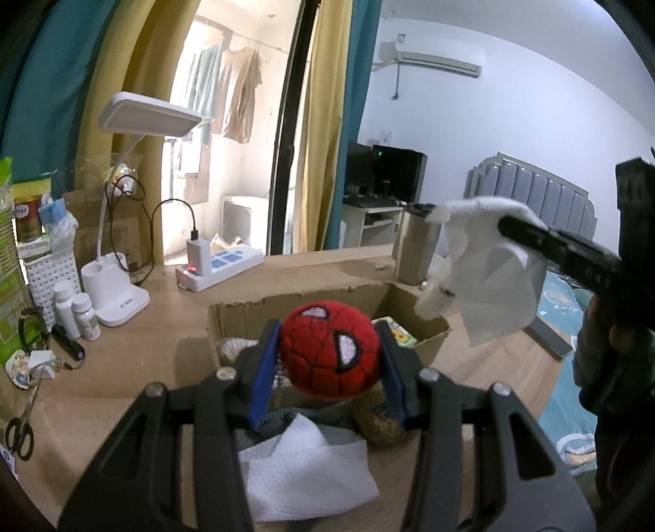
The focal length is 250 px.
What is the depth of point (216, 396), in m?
0.06
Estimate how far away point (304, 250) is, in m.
1.17
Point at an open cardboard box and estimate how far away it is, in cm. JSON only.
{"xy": [273, 308], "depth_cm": 29.0}
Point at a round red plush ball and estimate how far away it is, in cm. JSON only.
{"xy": [333, 348], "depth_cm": 9.4}
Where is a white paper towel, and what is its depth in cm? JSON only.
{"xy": [303, 466], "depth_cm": 13.7}
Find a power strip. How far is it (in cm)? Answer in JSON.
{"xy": [221, 266], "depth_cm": 44.0}
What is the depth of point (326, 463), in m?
0.14
